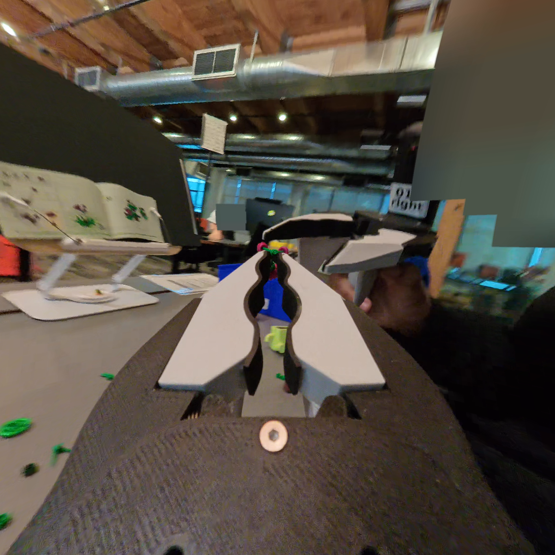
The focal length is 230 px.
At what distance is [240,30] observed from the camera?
304.0cm

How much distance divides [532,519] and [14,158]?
65.8cm

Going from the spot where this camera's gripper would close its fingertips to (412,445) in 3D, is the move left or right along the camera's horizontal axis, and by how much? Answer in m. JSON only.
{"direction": "right", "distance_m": 0.030}

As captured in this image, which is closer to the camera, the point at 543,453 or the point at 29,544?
the point at 29,544

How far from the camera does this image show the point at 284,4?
2612mm

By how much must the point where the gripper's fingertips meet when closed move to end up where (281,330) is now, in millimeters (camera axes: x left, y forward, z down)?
(-8, 285, 115)

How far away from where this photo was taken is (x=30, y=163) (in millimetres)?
341

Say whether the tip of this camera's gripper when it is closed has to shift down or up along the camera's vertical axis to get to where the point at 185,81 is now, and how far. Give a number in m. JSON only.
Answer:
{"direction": "up", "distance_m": 2.573}

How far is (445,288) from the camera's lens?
15.550 feet

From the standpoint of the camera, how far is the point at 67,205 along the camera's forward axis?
370mm

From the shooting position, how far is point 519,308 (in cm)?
411.0

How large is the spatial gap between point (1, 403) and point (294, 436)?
338 mm

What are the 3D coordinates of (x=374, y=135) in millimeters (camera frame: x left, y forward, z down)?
(-1770, 4238, -2591)

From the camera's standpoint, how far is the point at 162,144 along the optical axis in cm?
59.7

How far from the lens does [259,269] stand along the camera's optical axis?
116 millimetres

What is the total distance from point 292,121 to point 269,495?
5.79 m

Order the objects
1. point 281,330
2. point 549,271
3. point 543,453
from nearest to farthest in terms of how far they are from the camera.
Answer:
1. point 543,453
2. point 281,330
3. point 549,271

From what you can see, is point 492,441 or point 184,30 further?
point 184,30

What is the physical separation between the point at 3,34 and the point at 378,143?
671.6 centimetres

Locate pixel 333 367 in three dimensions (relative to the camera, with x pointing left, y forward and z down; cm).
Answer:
(-1.6, 6.9, 2.7)

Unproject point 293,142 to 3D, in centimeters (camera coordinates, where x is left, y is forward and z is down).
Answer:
(-33.6, 488.0, -282.6)

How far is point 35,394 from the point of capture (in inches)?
9.61

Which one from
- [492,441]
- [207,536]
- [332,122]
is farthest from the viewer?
[332,122]

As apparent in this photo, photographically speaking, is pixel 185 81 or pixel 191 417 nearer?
pixel 191 417

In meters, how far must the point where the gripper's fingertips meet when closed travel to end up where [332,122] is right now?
5.38

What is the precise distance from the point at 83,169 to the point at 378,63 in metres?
2.87

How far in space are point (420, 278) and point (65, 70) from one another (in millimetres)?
7032
